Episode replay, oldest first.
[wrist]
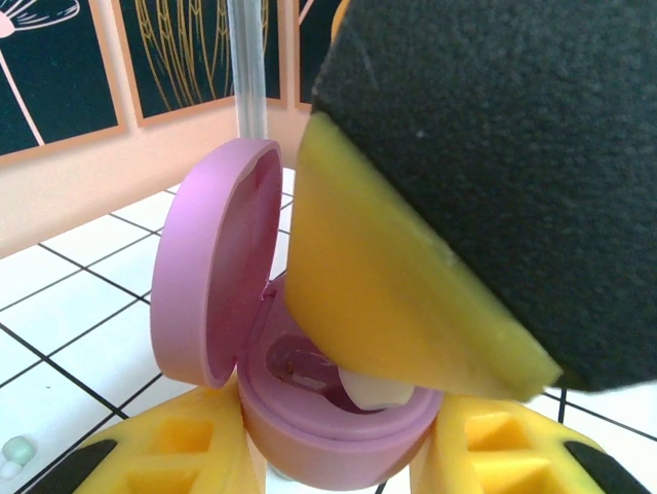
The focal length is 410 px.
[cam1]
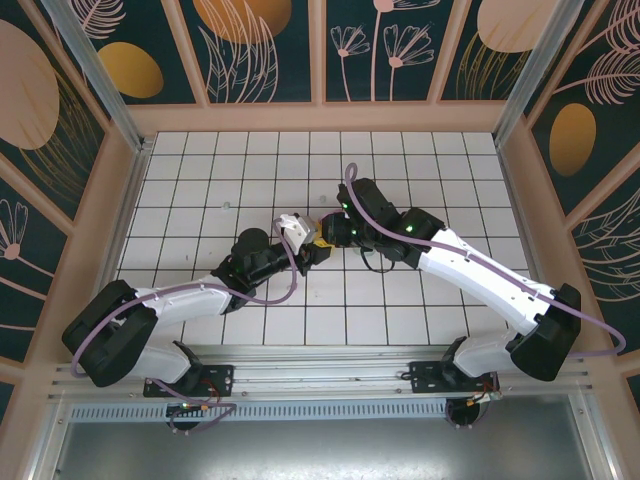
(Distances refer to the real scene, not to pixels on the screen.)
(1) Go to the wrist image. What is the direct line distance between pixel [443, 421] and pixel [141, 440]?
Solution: 4.9 cm.
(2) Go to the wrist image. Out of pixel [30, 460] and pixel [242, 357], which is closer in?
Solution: Pixel [242, 357].
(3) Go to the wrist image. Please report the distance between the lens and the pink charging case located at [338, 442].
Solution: 6.3 cm.
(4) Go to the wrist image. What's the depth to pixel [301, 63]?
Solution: 71.3 cm.
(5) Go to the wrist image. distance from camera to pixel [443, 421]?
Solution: 6.8 cm.
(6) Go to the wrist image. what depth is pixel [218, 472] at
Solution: 5.7 cm.
